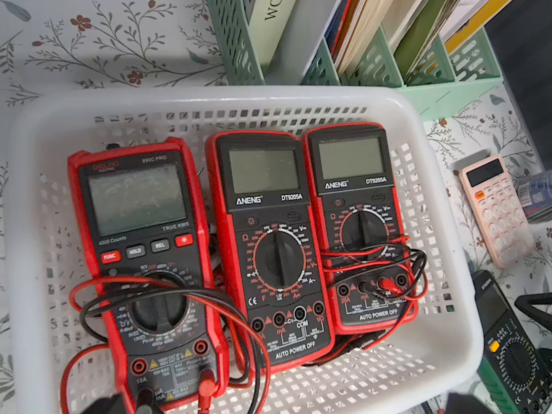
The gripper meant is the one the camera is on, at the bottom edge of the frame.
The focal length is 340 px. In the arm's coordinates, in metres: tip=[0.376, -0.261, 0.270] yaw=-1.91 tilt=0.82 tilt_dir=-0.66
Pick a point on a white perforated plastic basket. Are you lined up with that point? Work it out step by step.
White perforated plastic basket: pixel (327, 401)
Spot straight below the gripper: (210, 365)
Offset right in the picture: about 0.097 m
Offset up in the picture: about -0.029 m
Picture right, in the arm's axes = (cos(yaw), sin(yaw)) = (cos(-1.91), sin(-1.91)) = (-0.333, -0.943)
Picture up, in the arm's axes = (-sin(yaw), cos(yaw)) = (0.943, -0.333)
Move = offset right * picture right + offset up * picture up = 0.097 * (-0.333, -0.943) + (-0.029) * (0.943, -0.333) = (-0.060, -0.082) m
Target = tip + move = (0.376, -0.261) + (-0.060, -0.082) = (0.316, -0.343) m
Distance to move = sqrt((-0.060)^2 + (-0.082)^2) = 0.102 m
Lined up (within 0.02 m)? 0.102 >= 0.02, so no
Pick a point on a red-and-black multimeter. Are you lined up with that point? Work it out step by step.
Red-and-black multimeter: pixel (256, 164)
Spot straight below the gripper: (210, 365)
Offset right in the picture: about 0.029 m
Offset up in the picture: about 0.145 m
Picture right, in the arm's axes = (cos(yaw), sin(yaw)) = (cos(-1.91), sin(-1.91)) = (-0.333, -0.943)
Picture up, in the arm's axes = (-sin(yaw), cos(yaw)) = (0.943, -0.333)
Move = offset right * picture right + offset up * picture up = 0.029 * (-0.333, -0.943) + 0.145 * (0.943, -0.333) = (0.127, -0.076) m
Target = tip + move = (0.376, -0.261) + (0.127, -0.076) = (0.503, -0.337) m
Distance to move = sqrt(0.127^2 + (-0.076)^2) = 0.148 m
Lined up (within 0.02 m)? 0.148 >= 0.02, so no
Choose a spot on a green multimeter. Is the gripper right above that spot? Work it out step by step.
Green multimeter: pixel (512, 371)
Spot straight below the gripper: (210, 365)
Offset right in the picture: about 0.359 m
Offset up in the picture: about -0.022 m
Picture right, in the arm's axes = (cos(yaw), sin(yaw)) = (cos(-1.91), sin(-1.91)) = (-0.333, -0.943)
Picture up, in the arm's axes = (-sin(yaw), cos(yaw)) = (0.943, -0.333)
Move = offset right * picture right + offset up * picture up = 0.359 * (-0.333, -0.943) + (-0.022) * (0.943, -0.333) = (-0.140, -0.331) m
Target = tip + move = (0.376, -0.261) + (-0.140, -0.331) = (0.236, -0.592) m
Distance to move = sqrt((-0.140)^2 + (-0.331)^2) = 0.359 m
Lined up (within 0.02 m)? 0.359 >= 0.02, so no
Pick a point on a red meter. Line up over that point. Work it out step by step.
Red meter: pixel (347, 150)
Spot straight below the gripper: (210, 365)
Offset right in the picture: about 0.121 m
Offset up in the picture: about 0.176 m
Picture right, in the arm's axes = (cos(yaw), sin(yaw)) = (cos(-1.91), sin(-1.91)) = (-0.333, -0.943)
Picture up, in the arm's axes = (-sin(yaw), cos(yaw)) = (0.943, -0.333)
Move = offset right * picture right + offset up * picture up = 0.121 * (-0.333, -0.943) + 0.176 * (0.943, -0.333) = (0.126, -0.173) m
Target = tip + move = (0.376, -0.261) + (0.126, -0.173) = (0.502, -0.434) m
Distance to move = sqrt(0.126^2 + (-0.173)^2) = 0.214 m
Lined up before moving (within 0.02 m)? 0.214 >= 0.02, so no
